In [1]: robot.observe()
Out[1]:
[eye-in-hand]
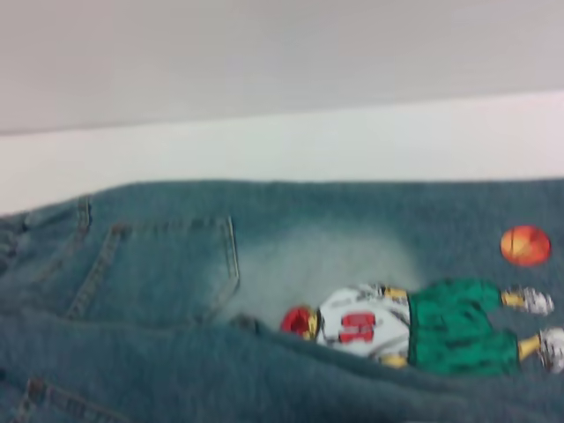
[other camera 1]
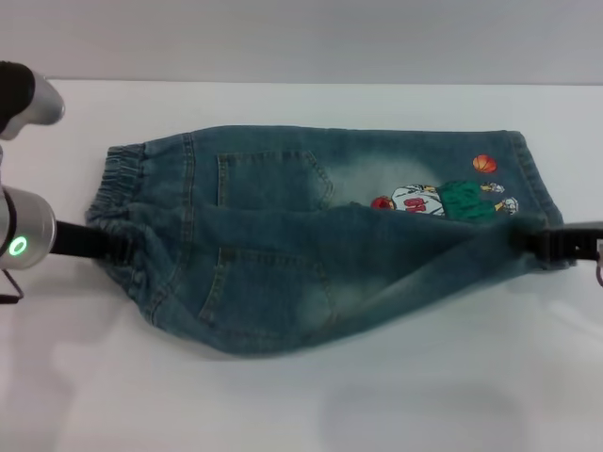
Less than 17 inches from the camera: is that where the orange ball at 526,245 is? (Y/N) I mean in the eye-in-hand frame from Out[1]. Y
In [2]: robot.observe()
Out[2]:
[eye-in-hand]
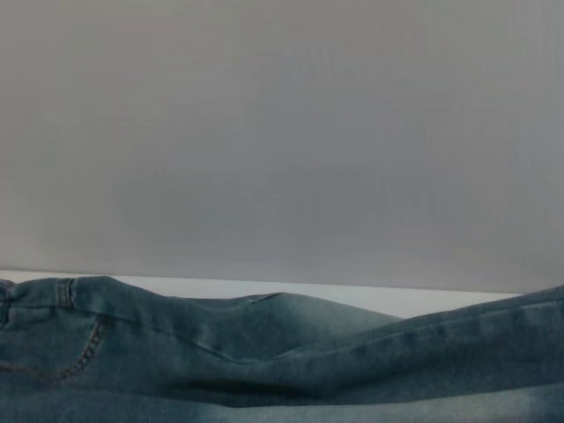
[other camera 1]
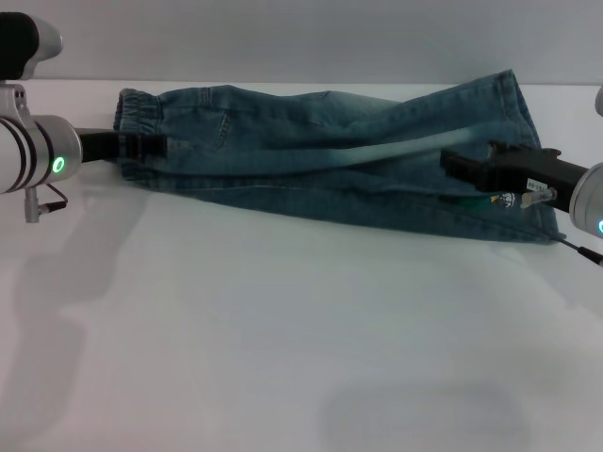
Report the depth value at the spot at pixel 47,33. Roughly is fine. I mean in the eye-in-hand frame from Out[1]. 20 inches
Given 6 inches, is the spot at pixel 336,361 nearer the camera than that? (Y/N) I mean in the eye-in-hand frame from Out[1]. N
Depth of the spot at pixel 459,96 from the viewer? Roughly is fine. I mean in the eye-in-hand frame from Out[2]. 13 inches
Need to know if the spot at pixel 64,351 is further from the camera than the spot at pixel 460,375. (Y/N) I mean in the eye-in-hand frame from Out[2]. Y
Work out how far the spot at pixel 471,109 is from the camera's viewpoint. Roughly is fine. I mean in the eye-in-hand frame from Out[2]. 13 inches
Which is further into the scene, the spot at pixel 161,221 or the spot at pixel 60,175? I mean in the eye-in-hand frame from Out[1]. the spot at pixel 60,175
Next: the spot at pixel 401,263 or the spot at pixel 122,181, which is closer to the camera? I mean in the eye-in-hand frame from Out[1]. the spot at pixel 401,263
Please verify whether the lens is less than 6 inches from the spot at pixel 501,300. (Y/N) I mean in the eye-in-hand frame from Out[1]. N
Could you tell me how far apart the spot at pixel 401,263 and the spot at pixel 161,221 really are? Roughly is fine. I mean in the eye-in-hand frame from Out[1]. 8 inches
